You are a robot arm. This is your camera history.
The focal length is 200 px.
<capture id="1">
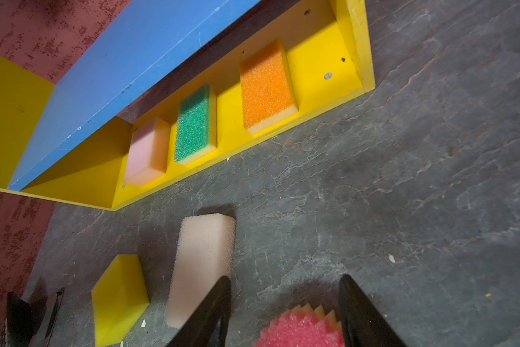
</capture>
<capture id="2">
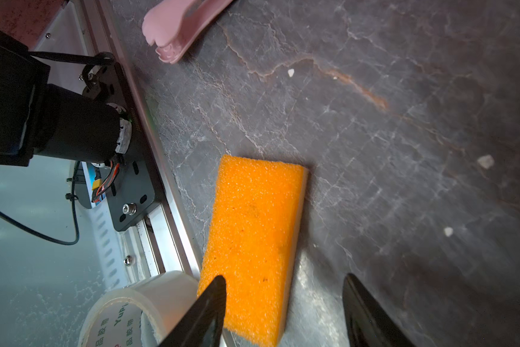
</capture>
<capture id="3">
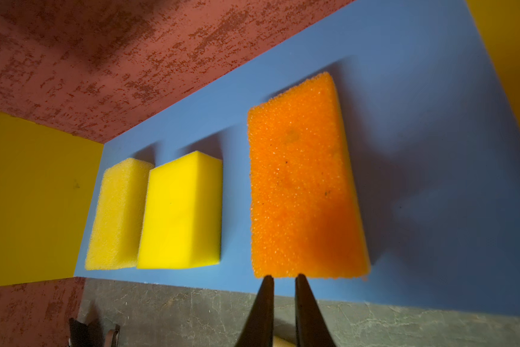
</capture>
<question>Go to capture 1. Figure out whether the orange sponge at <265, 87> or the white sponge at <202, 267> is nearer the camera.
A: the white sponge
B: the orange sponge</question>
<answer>A: the white sponge</answer>
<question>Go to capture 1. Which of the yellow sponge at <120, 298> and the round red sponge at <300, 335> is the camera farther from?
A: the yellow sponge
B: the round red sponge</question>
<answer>A: the yellow sponge</answer>
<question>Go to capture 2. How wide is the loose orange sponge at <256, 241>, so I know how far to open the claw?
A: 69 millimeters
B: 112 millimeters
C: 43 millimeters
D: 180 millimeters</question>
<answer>A: 69 millimeters</answer>
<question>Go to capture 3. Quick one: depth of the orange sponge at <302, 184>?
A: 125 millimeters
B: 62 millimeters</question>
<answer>A: 125 millimeters</answer>
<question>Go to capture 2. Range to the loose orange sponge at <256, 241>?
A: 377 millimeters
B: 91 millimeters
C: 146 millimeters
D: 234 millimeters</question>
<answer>C: 146 millimeters</answer>
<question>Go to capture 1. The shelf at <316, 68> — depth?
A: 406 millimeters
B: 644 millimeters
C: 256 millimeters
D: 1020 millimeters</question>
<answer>C: 256 millimeters</answer>
